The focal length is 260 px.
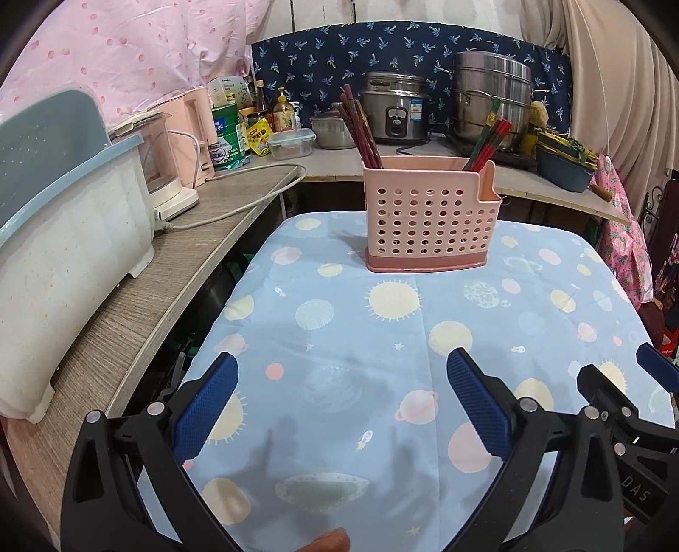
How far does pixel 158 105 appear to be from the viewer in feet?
1.274

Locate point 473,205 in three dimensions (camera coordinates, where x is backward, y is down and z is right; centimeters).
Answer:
(-28.7, -8.7, 16.5)

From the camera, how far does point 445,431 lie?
0.185 metres

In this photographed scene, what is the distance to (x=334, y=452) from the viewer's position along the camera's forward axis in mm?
182

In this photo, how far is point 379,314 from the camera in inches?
11.70

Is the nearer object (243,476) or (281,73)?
(243,476)

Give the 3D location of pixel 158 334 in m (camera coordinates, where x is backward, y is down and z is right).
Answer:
(-0.215, 0.060, -0.187)

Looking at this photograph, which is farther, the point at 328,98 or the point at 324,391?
the point at 328,98

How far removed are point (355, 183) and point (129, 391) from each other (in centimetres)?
60.4

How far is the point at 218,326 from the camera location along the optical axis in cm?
29.8

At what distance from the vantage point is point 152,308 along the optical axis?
23.7 cm

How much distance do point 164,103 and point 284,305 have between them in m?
0.545

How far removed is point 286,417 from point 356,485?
0.089m

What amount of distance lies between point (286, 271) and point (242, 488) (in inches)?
11.22

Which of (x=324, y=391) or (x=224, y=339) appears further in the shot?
(x=224, y=339)

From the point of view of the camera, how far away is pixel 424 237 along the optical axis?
12.56 inches

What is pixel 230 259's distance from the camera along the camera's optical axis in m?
0.554

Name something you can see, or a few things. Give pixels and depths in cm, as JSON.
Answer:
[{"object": "blue planet-print cloth", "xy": [382, 340], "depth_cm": 26.9}, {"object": "wooden counter", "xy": [127, 306], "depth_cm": 24.0}, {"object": "rice cooker", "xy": [397, 113], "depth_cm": 69.9}, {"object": "pink perforated utensil holder", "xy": [427, 215], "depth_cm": 29.9}]
